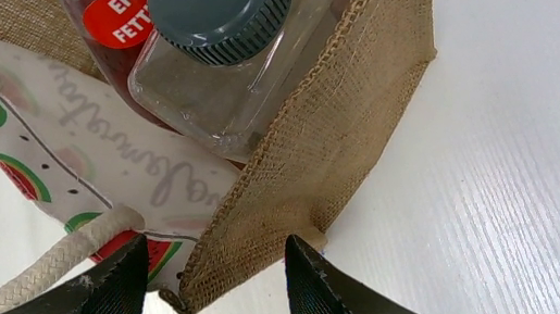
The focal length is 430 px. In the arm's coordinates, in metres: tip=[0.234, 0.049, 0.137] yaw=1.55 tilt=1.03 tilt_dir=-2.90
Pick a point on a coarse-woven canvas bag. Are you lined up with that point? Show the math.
Coarse-woven canvas bag: pixel (222, 223)
Where the gripper would land if lowered vertically: (215, 240)
Offset right in the image ≈ 0.009 m
Offset up in the image ≈ 0.006 m
Image right, in the arm's axes = (cos(yaw), sin(yaw)) = (cos(1.55), sin(1.55)) = (0.021, 1.000)
Image up, in the arm's axes = (-sin(yaw), cos(yaw)) = (-1.000, 0.021)
Move = offset right * image right + offset up * image up = 0.009 * (0.021, 1.000) + 0.006 * (-1.000, 0.021) = (-0.006, 0.009) m
Target = tip + move = (0.234, 0.049) + (-0.006, 0.009) = (0.228, 0.058) m
Length of the move = sqrt((-0.006)^2 + 0.009^2) = 0.011 m
Lined up (within 0.02 m)? 0.011 < 0.02, so yes
